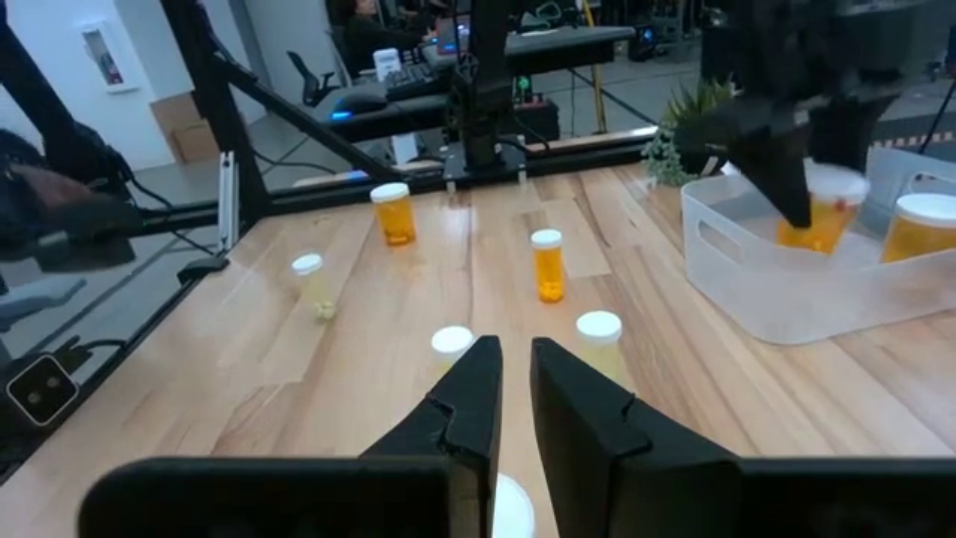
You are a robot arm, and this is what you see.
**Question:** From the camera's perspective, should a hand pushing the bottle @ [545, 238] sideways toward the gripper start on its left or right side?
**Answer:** right

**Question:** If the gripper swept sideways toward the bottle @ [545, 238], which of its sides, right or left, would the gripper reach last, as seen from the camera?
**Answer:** right

